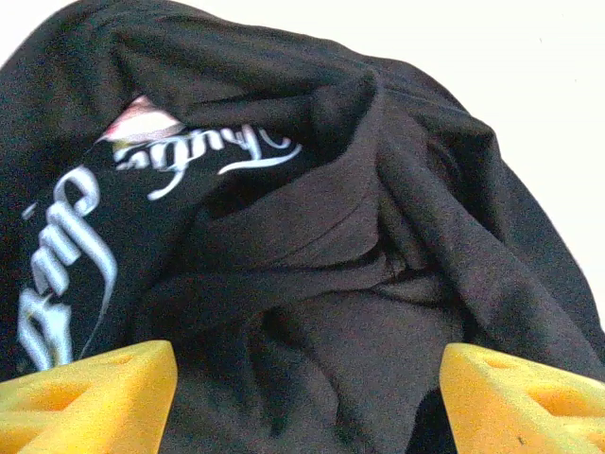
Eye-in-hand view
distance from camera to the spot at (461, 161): 204 mm
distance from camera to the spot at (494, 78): 354 mm
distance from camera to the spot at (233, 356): 137 mm
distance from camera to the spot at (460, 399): 84 mm
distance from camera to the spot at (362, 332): 156 mm
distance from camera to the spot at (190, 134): 175 mm
